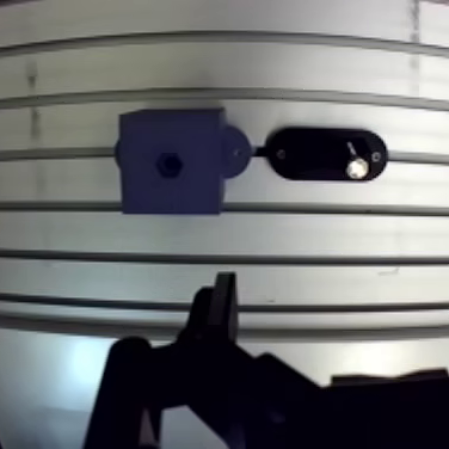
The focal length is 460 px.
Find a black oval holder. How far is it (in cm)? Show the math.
Position in the image: (326, 153)
Edge pixels: (254, 154), (387, 154)
Apparent size = 387 - 254 = 133 px
Actual size ≈ 11.6 cm
Distance from the camera = focal length · actual size / apparent size = 460 · 11.6 / 133 = 40.1 cm
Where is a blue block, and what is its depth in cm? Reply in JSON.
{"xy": [171, 161], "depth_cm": 33.2}
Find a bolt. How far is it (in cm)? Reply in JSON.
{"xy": [358, 166], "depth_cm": 34.8}
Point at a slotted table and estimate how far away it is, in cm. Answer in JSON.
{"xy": [386, 239], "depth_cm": 42.3}
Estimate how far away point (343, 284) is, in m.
0.43
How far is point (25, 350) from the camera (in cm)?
43.4
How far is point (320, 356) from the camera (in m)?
0.45
